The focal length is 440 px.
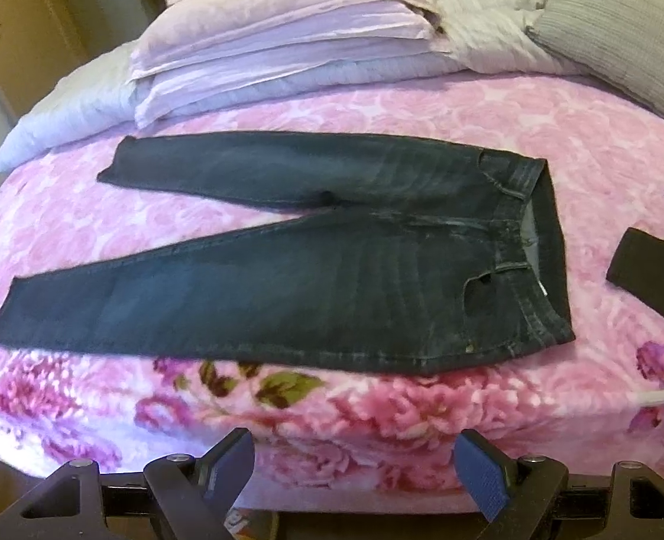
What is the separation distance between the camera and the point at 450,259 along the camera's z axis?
573 millimetres

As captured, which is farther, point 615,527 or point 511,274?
point 511,274

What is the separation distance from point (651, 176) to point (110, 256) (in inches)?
39.63

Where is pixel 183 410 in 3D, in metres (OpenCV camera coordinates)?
(-0.190, 0.173, 0.516)

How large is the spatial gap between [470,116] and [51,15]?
8.187 ft

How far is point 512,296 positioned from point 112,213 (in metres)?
0.779

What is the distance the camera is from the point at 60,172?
1059mm

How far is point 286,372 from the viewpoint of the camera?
20.16 inches

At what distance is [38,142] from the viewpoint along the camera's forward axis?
1183 mm

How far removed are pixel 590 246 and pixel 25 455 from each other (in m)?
1.088

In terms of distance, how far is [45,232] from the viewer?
0.871 m

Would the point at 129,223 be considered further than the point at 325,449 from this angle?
Yes

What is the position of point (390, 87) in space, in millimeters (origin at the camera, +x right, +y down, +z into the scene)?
(128, -427, 957)

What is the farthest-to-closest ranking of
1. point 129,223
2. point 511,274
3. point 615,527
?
1. point 129,223
2. point 511,274
3. point 615,527

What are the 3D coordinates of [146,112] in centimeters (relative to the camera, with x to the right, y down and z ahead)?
(-49.0, -42.8, 104.7)

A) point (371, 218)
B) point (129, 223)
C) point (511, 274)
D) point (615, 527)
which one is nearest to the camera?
point (615, 527)

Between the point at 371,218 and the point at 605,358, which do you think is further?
the point at 371,218

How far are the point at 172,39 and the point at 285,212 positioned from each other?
2.069 feet

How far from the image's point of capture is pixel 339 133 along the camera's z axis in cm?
85.7

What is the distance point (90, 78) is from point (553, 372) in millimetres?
1491

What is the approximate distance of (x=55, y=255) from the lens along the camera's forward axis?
79.4 centimetres

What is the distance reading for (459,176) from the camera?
688 mm

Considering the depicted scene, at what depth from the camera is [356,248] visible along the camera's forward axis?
2.027 ft
